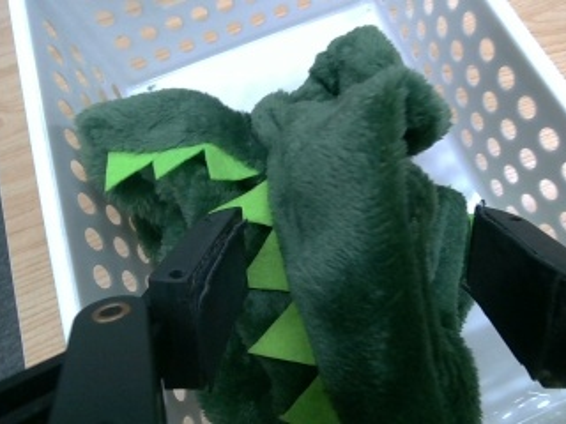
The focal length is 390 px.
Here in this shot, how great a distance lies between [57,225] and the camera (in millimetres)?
127

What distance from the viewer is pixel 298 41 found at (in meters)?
0.224

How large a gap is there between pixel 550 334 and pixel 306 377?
2.05 inches

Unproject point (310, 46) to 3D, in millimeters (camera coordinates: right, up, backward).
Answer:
(16, 96, -221)

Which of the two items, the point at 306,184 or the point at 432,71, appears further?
the point at 432,71

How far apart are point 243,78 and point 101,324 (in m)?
0.183

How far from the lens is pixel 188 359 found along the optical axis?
7.1 cm

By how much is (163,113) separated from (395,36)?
0.146 meters

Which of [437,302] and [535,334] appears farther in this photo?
[437,302]

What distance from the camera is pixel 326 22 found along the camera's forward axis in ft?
0.735

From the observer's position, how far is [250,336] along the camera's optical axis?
89mm

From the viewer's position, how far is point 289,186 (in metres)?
0.095

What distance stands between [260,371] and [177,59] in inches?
6.96

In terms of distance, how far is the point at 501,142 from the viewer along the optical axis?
151 millimetres

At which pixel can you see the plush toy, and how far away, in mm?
(359, 230), 77 mm

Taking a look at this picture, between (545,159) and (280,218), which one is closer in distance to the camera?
(280,218)

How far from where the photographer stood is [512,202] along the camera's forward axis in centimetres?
16.0

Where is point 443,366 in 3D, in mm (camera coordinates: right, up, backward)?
(39, -38, -91)
